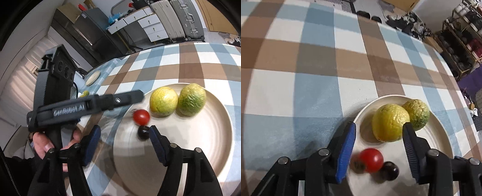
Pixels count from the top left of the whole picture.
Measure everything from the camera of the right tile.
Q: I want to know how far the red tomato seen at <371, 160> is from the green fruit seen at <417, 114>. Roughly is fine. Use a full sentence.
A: Measured in 3D, the distance from the red tomato seen at <371, 160> to the green fruit seen at <417, 114> is 106 mm.
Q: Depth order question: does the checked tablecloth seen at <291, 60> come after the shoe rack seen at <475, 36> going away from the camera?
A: No
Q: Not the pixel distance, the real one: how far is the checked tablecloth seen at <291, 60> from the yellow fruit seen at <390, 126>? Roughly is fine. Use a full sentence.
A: In the real scene, the checked tablecloth seen at <291, 60> and the yellow fruit seen at <390, 126> are separated by 192 mm, point to point.
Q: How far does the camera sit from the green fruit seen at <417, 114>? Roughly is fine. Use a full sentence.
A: Seen from the camera, the green fruit seen at <417, 114> lies at a depth of 211 mm.
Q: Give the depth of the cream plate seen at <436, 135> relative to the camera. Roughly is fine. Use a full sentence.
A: The camera sees the cream plate seen at <436, 135> at a depth of 260 mm.
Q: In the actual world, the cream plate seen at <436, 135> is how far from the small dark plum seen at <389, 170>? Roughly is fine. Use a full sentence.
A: The distance from the cream plate seen at <436, 135> to the small dark plum seen at <389, 170> is 152 mm.
